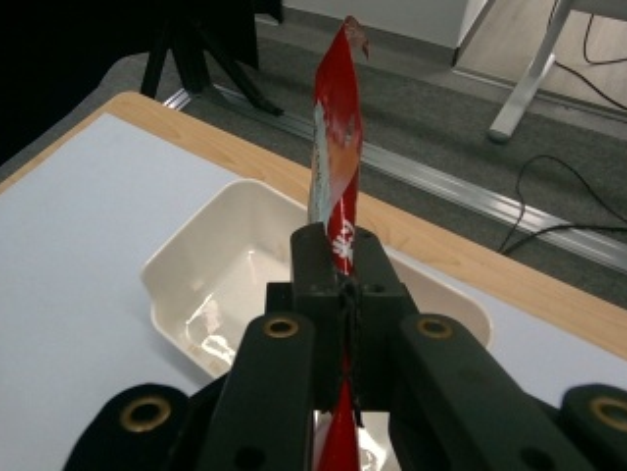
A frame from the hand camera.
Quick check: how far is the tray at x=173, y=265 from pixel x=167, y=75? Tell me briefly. That's roughly 1.609 m.
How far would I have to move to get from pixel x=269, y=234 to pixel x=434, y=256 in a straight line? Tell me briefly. Roughly 0.172 m in a straight line.
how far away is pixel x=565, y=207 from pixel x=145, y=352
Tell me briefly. Looks like 1.286 m.
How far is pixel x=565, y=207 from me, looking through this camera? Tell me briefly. Depth: 1.283 m.
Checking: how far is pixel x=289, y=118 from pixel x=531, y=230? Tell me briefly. Roughly 0.879 m.
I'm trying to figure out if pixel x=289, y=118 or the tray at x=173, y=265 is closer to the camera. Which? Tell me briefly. The tray at x=173, y=265 is closer.
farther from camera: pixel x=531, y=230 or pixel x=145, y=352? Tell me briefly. That's pixel x=531, y=230.
